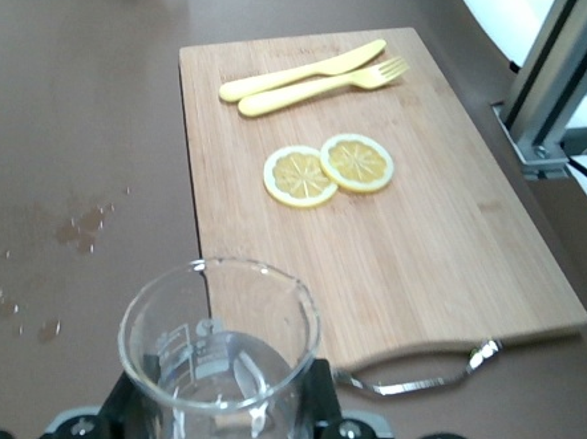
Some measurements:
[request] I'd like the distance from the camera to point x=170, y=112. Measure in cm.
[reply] 45.0
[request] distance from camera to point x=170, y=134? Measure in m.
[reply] 0.435
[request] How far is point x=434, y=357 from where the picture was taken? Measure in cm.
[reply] 32.7
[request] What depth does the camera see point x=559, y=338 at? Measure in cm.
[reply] 34.5
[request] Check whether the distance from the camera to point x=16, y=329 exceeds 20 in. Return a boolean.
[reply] False
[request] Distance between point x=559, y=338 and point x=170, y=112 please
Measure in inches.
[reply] 13.7
